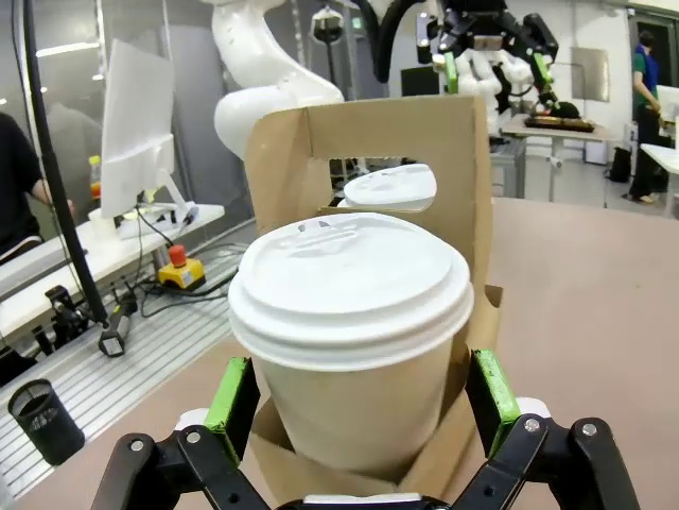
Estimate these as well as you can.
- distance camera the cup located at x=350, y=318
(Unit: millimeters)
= 101
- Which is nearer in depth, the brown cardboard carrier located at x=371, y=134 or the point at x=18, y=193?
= brown cardboard carrier located at x=371, y=134
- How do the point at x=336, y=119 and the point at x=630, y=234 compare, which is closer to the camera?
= point at x=336, y=119
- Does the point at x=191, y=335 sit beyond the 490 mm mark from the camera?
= yes
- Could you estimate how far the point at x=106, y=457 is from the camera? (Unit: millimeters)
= 251
